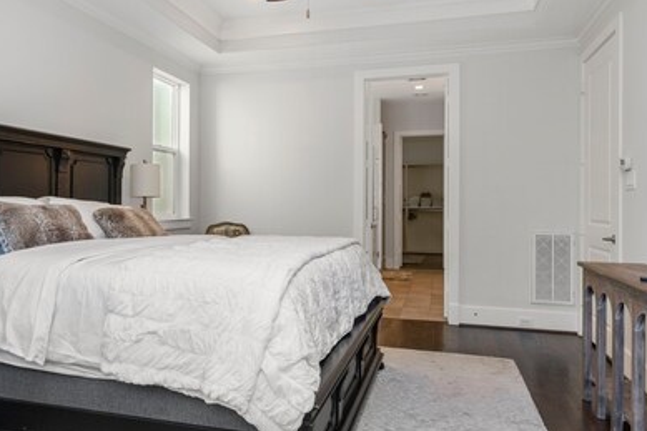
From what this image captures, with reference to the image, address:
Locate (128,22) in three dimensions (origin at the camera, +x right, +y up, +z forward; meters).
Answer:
(-1.62, 1.60, 4.14)

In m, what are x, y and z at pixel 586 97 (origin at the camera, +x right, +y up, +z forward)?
(2.24, 1.02, 4.61)

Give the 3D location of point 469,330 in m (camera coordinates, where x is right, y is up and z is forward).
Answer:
(1.31, -1.04, 4.81)

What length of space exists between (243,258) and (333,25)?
11.2 ft

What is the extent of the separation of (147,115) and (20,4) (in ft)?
5.13

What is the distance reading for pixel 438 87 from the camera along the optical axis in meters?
7.43

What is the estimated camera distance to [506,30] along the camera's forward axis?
4.57 meters

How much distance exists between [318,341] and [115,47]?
337cm

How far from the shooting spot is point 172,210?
17.6 feet

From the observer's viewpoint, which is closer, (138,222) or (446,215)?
(138,222)

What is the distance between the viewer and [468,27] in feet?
14.9

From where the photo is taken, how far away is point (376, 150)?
20.0 ft

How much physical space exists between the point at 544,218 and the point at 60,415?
4293mm

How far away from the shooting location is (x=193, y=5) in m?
4.39

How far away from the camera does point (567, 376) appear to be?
3567 millimetres

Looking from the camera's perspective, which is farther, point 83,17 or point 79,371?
point 83,17

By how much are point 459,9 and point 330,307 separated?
11.1ft

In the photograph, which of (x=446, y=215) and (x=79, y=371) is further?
(x=446, y=215)

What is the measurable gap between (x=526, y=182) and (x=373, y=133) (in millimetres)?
1669

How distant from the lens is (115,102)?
13.6ft

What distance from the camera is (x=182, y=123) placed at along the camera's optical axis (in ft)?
17.8

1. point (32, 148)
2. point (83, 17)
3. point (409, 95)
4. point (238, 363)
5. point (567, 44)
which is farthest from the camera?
point (409, 95)

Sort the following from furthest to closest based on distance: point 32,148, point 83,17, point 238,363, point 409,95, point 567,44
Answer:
point 409,95 > point 567,44 > point 83,17 > point 32,148 > point 238,363
